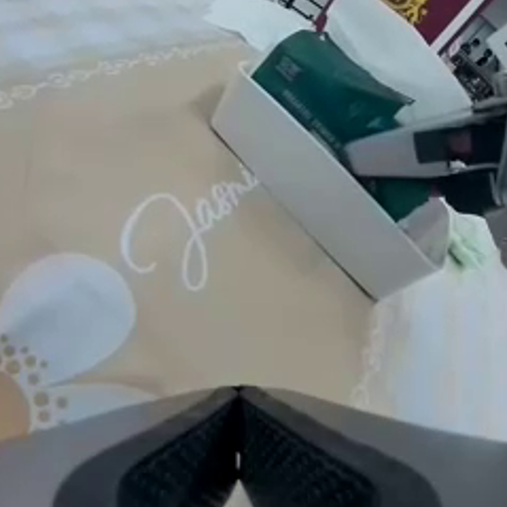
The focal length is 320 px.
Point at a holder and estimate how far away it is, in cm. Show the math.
Location: (327, 200)
Opposite edges: (219, 104), (413, 279)
Span in the image = √((413 - 219)² + (279 - 104)²) = 261 px
True span ≈ 20.2 cm
Depth = focal length × true span / span in the image = 320 × 20.2 / 261 = 24.8 cm
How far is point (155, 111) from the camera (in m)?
0.25
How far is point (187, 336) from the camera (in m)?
0.16
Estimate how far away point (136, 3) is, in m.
0.35
